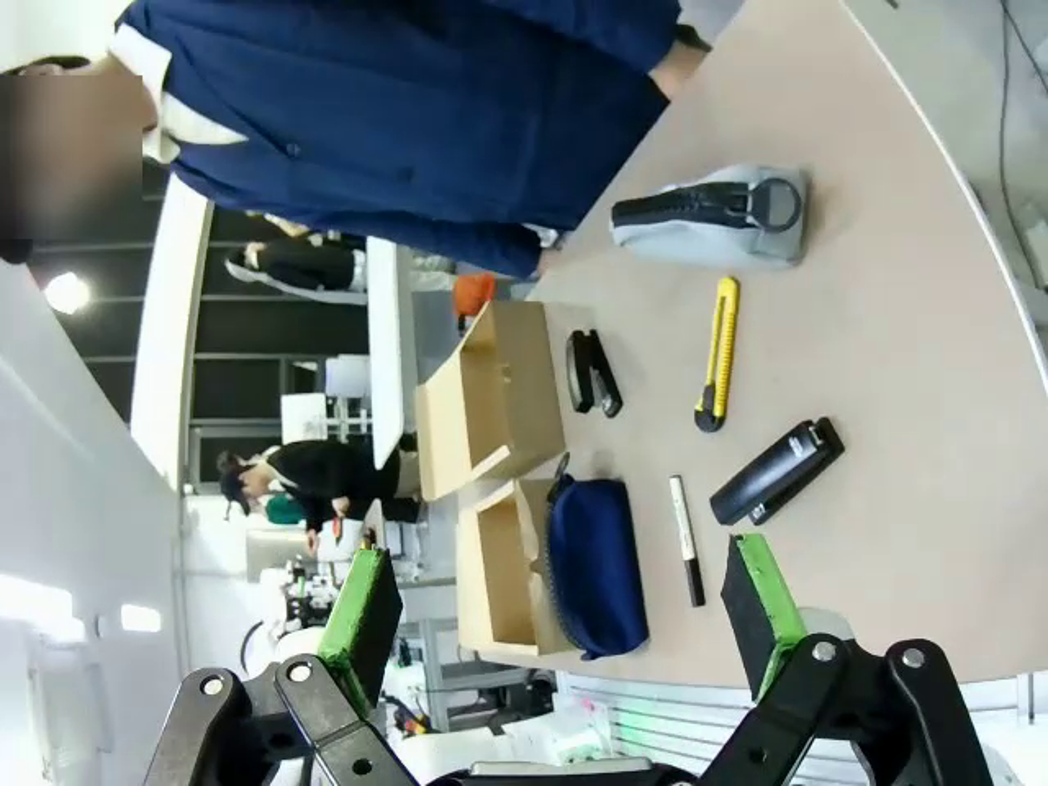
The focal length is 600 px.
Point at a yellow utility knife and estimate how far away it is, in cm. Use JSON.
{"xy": [711, 410], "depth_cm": 54.4}
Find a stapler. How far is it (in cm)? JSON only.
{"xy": [773, 478], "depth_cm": 43.0}
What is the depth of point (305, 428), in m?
5.47
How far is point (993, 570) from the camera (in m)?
0.28
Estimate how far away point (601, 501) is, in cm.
68.6
